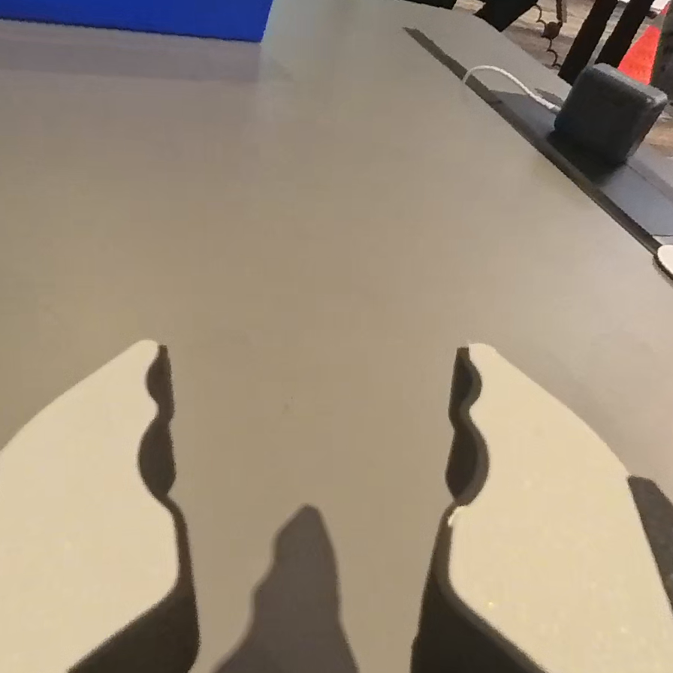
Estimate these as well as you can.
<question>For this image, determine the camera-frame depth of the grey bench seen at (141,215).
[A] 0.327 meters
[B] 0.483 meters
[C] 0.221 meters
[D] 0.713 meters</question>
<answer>[A]</answer>
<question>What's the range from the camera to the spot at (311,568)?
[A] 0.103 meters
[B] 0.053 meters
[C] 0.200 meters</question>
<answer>[C]</answer>
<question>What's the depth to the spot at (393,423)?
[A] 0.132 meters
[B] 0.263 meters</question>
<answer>[B]</answer>
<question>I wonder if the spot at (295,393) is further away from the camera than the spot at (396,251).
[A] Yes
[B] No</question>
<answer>[B]</answer>
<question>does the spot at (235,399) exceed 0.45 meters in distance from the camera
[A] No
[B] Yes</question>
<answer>[A]</answer>
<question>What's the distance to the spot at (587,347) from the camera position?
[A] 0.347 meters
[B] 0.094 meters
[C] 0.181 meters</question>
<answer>[A]</answer>
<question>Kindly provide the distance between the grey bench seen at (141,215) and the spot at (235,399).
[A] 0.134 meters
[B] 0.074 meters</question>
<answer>[A]</answer>
